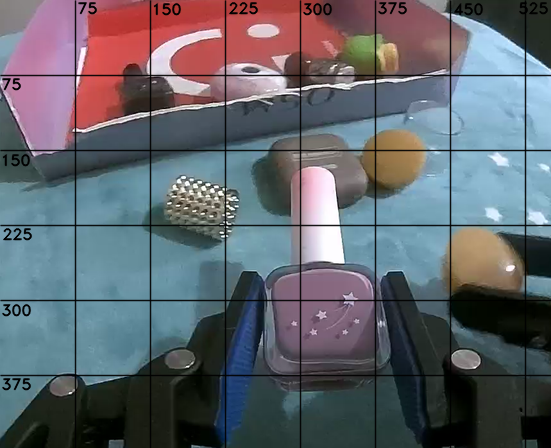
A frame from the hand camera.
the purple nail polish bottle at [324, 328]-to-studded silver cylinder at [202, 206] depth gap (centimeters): 7.8
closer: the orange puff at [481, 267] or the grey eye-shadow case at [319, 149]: orange puff
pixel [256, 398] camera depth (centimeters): 14.3
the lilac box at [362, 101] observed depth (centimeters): 24.9
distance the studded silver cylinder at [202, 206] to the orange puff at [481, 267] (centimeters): 12.4
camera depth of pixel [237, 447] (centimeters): 13.0
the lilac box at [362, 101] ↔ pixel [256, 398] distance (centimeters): 19.4
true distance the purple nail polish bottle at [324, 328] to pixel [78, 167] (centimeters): 17.6
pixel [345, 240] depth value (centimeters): 19.8
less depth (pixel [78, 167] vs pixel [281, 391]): pixel [281, 391]
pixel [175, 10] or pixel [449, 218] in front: pixel [449, 218]
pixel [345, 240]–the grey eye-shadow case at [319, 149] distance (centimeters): 5.4
